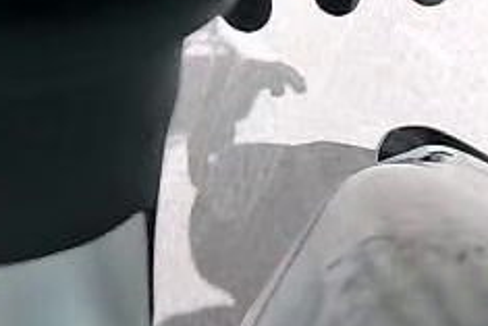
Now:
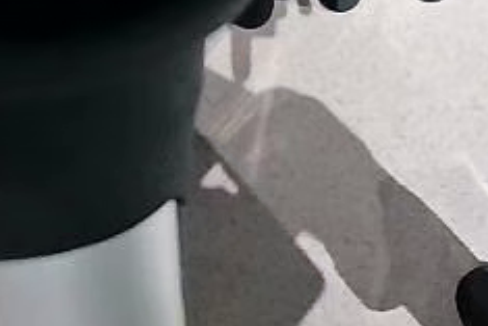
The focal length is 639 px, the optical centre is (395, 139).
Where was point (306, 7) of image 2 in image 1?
out of view
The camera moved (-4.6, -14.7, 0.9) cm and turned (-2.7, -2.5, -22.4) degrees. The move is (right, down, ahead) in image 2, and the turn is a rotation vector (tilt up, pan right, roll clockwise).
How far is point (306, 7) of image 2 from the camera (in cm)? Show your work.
Same point in image 1: out of view, so can't triangulate
Depth ≈ 64.2 cm
